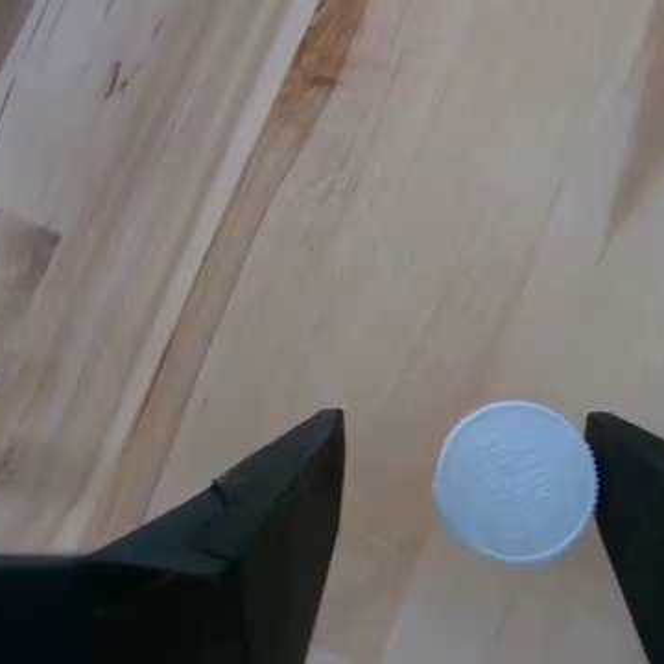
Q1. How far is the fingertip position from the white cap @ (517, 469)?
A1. 0.6in.

